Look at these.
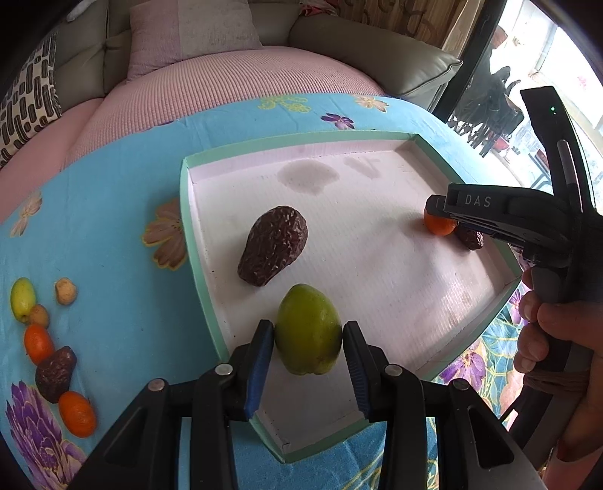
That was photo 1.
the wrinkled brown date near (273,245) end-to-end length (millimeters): 56
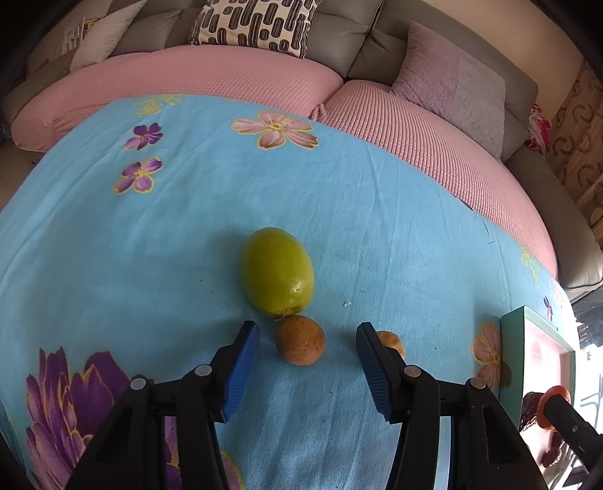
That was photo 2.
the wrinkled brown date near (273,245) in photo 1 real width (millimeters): 35
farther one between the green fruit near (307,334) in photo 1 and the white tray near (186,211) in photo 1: white tray
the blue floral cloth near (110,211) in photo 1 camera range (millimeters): 165
